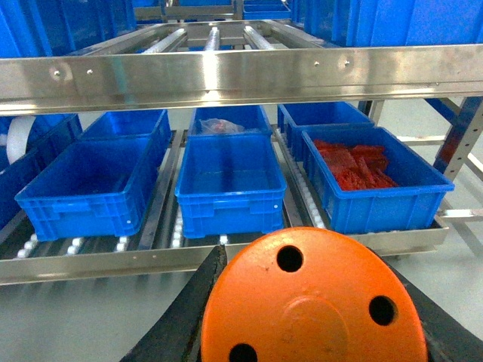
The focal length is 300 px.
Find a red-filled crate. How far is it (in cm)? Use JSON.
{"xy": [369, 176], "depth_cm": 109.3}
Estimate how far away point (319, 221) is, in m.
1.020
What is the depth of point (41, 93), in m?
0.550
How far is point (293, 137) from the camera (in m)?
1.350
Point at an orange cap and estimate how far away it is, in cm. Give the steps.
Location: (312, 301)
Edge pixels: (210, 294), (408, 294)
Span in the image = 408 - 210 = 198 px
Physical span ≈ 4.3 cm
Distance from the camera = focal length * physical span / span in the image = 300 * 4.3 / 198 = 6.5 cm
